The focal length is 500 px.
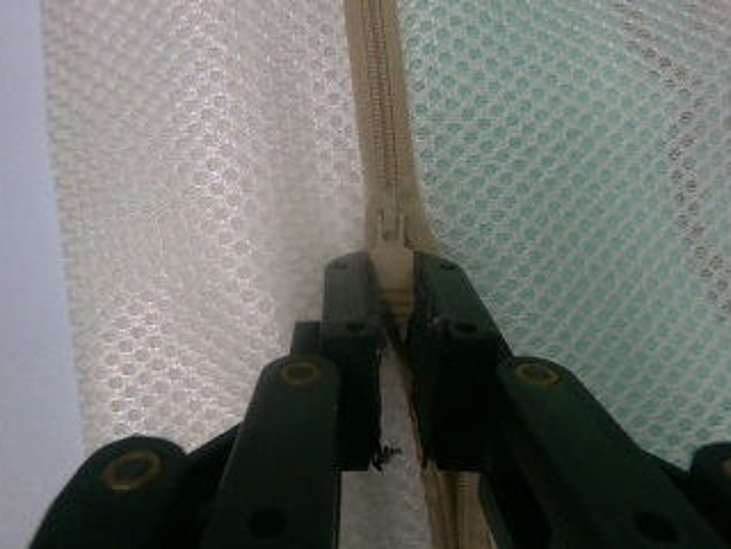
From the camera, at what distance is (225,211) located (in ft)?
0.39

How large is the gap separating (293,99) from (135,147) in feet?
0.13

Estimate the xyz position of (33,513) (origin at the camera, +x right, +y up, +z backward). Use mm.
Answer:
(-78, -56, -112)

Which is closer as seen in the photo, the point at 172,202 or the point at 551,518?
the point at 551,518

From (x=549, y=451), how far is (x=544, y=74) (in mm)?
101

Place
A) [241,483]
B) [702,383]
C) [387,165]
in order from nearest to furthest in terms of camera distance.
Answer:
1. [241,483]
2. [387,165]
3. [702,383]

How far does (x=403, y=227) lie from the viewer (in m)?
0.10

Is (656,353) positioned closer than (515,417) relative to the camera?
No

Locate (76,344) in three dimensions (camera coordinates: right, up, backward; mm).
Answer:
(-69, -17, -115)

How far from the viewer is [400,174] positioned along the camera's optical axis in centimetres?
10.1

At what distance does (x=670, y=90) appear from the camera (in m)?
0.13

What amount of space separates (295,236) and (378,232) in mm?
28

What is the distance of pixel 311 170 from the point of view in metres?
0.11

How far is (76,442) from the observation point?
0.11 metres

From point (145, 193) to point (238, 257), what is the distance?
0.03 metres

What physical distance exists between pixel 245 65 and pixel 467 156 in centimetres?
5.9

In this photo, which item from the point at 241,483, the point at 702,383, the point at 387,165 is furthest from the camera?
the point at 702,383

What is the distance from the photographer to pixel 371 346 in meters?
0.07

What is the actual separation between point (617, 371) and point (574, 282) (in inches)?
0.96

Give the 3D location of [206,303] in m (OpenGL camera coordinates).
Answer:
(-0.038, -0.007, -0.118)

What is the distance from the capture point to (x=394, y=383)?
0.322 ft

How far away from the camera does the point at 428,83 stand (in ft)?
0.33
